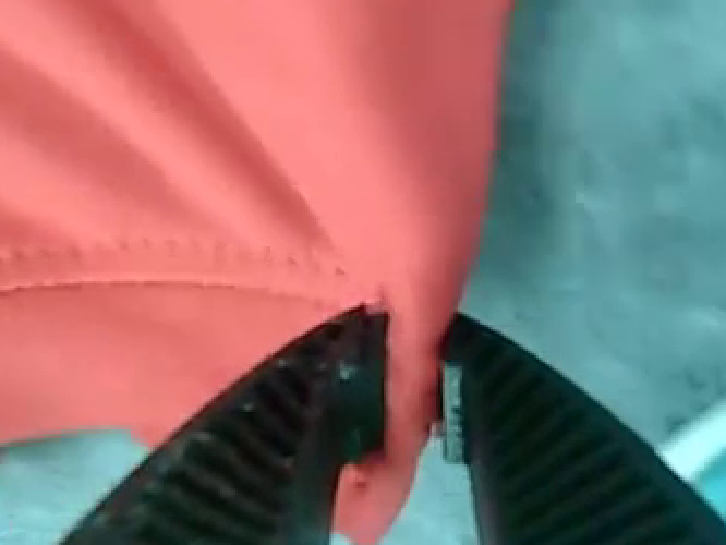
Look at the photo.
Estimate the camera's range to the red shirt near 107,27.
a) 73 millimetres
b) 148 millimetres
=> b) 148 millimetres
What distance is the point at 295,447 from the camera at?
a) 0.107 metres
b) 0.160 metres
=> a) 0.107 metres
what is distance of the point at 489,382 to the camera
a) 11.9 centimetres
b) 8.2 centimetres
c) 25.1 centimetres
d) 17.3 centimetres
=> a) 11.9 centimetres
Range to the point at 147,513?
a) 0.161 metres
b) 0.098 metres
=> b) 0.098 metres
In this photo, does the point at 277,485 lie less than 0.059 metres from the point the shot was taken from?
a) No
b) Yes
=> a) No
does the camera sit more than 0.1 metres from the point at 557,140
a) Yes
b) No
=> a) Yes
